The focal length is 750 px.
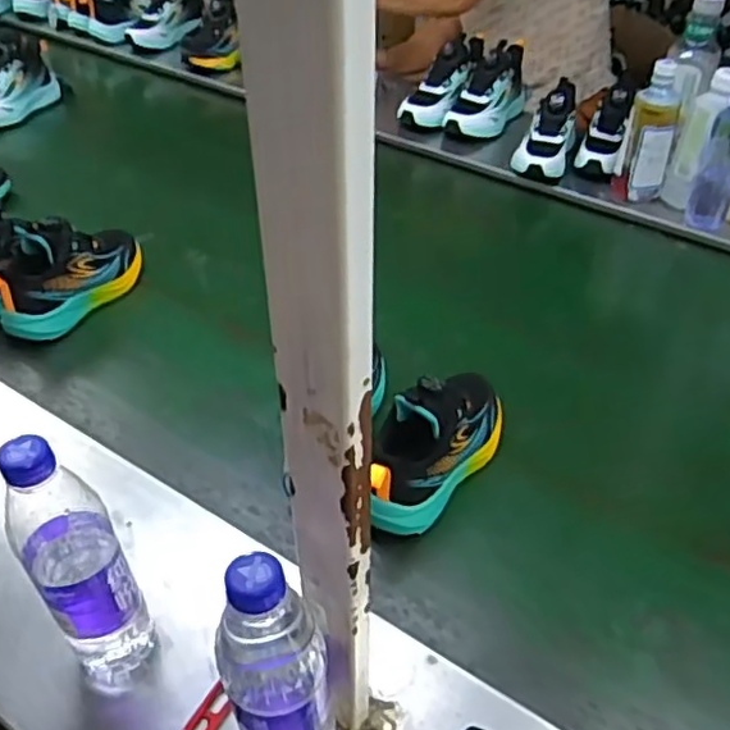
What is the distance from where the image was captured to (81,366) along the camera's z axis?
3.047ft

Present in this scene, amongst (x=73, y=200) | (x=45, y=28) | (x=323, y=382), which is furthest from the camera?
(x=45, y=28)

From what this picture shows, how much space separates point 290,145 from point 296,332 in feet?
0.25

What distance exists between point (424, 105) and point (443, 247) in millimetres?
232

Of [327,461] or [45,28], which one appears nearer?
[327,461]

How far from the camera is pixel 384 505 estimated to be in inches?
25.94

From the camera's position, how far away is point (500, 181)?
4.134ft

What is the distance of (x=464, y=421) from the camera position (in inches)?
28.45

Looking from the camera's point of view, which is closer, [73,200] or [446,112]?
[73,200]

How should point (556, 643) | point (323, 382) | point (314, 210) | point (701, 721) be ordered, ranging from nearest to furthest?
point (314, 210) < point (323, 382) < point (701, 721) < point (556, 643)

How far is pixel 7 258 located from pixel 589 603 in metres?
0.76

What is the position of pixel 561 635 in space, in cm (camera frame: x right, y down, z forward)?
(17.1, 23.5, 62.2)

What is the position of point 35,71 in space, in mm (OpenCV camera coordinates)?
(-580, -511, 1408)

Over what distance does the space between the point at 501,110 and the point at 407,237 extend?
259 mm

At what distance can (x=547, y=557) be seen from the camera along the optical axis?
682 mm

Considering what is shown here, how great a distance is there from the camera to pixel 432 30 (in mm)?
1684

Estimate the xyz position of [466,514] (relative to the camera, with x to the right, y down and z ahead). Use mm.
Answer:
(101, 148, 726)

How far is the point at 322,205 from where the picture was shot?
0.26m

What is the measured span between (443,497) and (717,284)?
66.1 centimetres

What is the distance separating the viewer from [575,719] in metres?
0.56

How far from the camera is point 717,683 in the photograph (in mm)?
574

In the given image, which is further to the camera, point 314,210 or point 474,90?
point 474,90

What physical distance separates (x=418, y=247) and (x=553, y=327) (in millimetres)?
466
